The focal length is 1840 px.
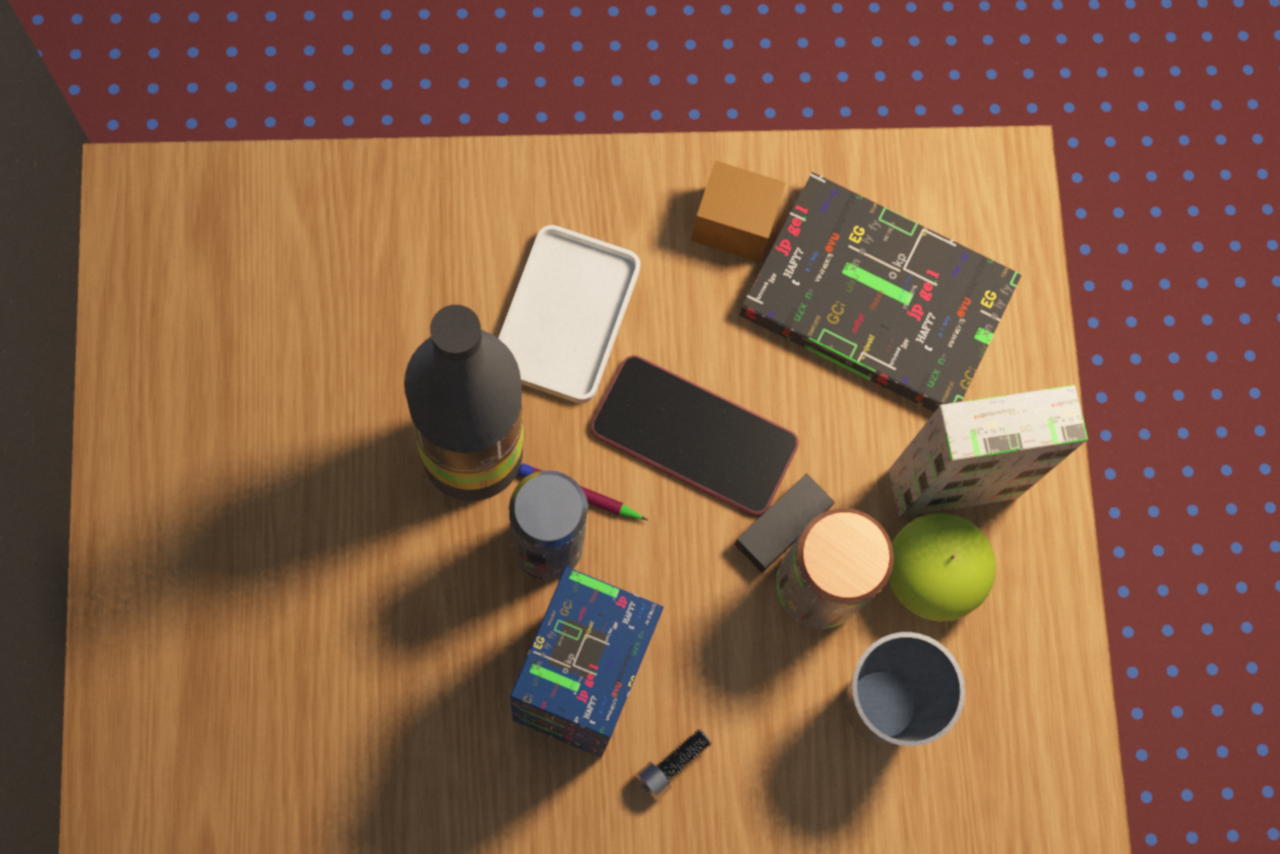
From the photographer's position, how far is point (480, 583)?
4.413 ft

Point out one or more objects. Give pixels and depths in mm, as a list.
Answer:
- bolt [671, 765]: 1301 mm
- phone [694, 435]: 1374 mm

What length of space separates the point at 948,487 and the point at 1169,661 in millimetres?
900

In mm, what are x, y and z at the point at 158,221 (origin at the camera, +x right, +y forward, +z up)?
(-368, 1402, 157)

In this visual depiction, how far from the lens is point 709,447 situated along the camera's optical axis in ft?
4.502

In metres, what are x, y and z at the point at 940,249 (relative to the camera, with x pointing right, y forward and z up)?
(0.230, 1.406, 0.136)

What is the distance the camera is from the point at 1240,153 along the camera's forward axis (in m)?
2.239

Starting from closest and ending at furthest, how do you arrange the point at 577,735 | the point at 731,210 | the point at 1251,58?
the point at 577,735
the point at 731,210
the point at 1251,58

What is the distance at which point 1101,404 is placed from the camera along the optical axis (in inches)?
84.52

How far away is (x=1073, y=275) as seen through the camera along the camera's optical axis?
2186 mm

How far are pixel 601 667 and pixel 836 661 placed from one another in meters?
0.240

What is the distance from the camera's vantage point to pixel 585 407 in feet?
4.539

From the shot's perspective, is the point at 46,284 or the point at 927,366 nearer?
the point at 46,284

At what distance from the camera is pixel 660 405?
137.9 cm

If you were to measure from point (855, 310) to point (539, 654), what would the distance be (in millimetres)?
390

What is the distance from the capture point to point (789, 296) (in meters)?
1.389

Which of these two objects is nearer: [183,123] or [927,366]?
[927,366]

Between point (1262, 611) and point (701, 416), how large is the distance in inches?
39.41
